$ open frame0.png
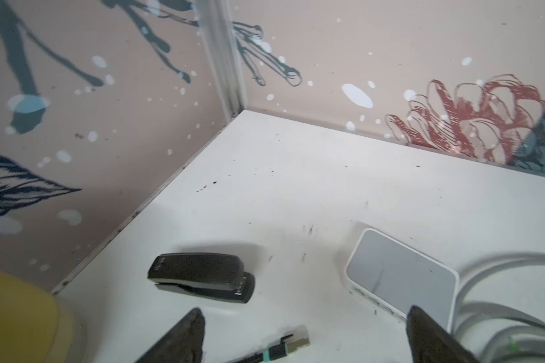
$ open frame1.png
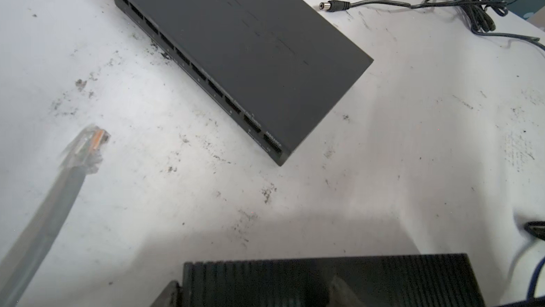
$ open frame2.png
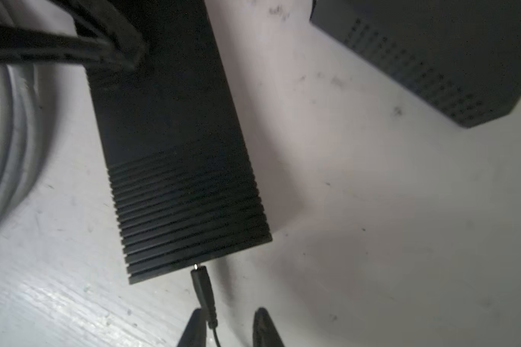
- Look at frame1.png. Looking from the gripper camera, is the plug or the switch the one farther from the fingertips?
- The switch.
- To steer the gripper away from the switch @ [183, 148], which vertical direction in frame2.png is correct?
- Down.
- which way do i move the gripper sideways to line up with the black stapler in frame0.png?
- Left.
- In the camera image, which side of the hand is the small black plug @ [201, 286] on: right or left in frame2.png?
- Left.
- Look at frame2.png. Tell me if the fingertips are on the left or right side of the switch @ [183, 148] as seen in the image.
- Right.
